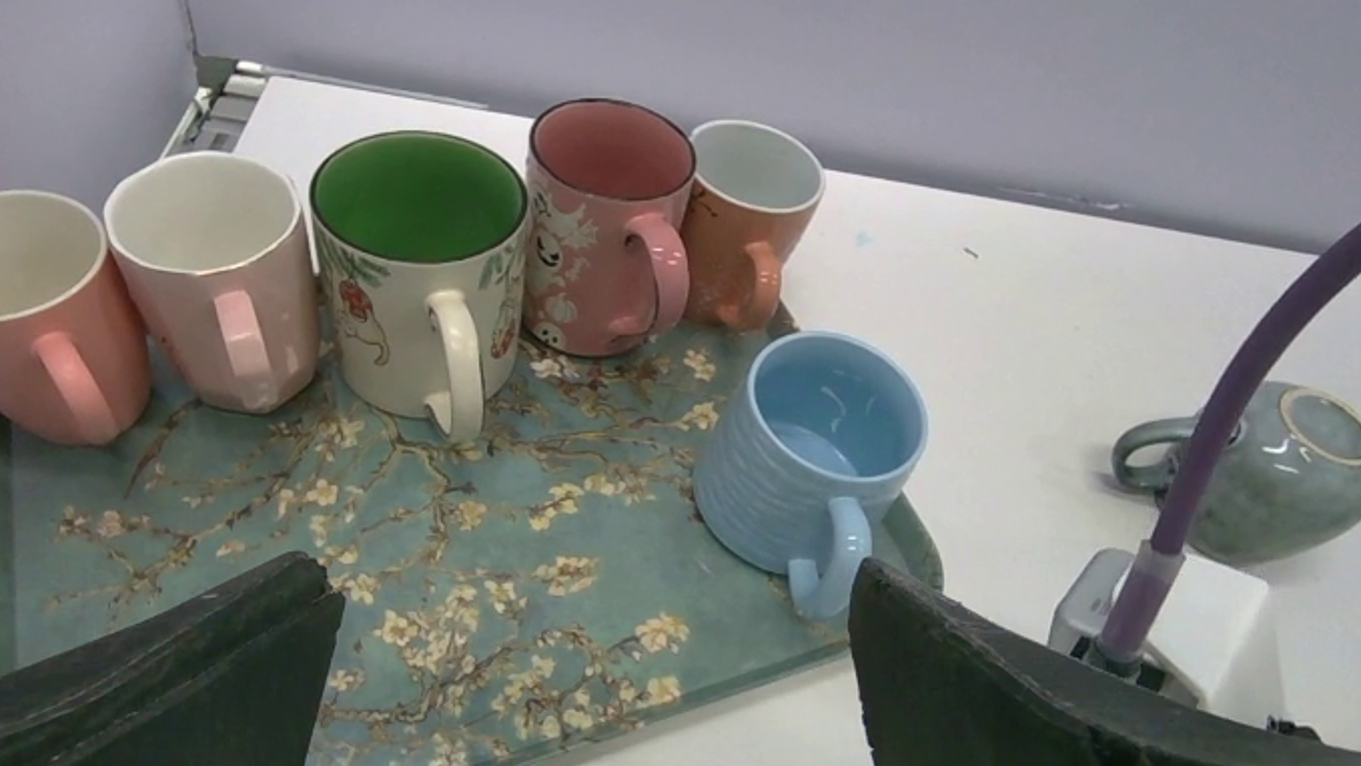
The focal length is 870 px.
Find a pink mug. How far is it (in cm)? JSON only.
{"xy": [612, 161], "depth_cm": 46.5}
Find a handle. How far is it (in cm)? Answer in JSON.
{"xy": [818, 592], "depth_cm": 40.7}
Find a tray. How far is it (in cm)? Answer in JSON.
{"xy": [558, 618], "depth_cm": 42.0}
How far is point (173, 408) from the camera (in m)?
0.452
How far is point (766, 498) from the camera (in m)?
0.414
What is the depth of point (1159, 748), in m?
0.067
